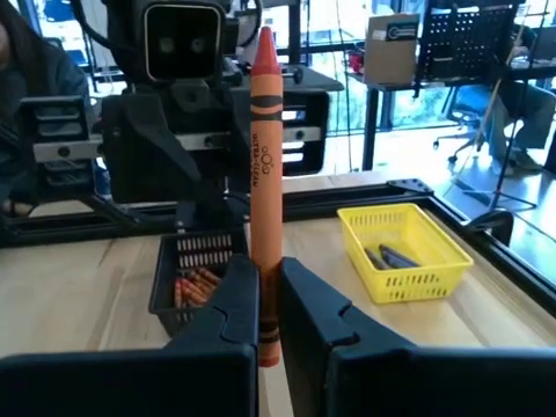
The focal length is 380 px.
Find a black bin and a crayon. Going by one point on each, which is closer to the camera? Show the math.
Black bin: at (191, 250), depth ~ 51.9 cm
Crayon: at (266, 79), depth ~ 9.4 cm
Comparison: 9.4 < 51.9
Answer: crayon
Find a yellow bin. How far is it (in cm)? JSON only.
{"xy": [395, 225], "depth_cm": 54.2}
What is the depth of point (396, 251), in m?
0.523
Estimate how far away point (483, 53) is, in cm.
199.9
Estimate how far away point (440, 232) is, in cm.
46.0
